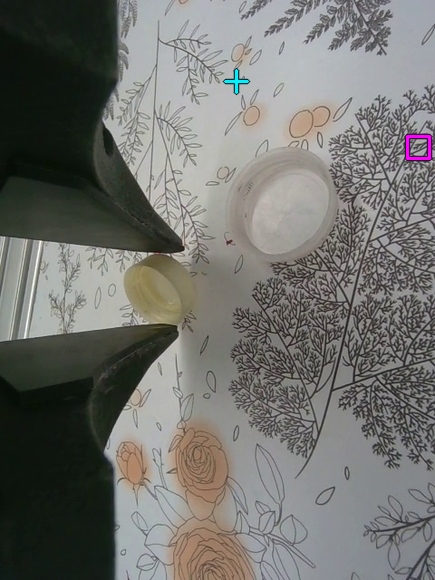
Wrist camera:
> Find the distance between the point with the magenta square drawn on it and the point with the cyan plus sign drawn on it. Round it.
9 cm.
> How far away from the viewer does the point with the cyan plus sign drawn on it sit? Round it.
16 cm.
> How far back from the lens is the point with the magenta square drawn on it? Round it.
12 cm.
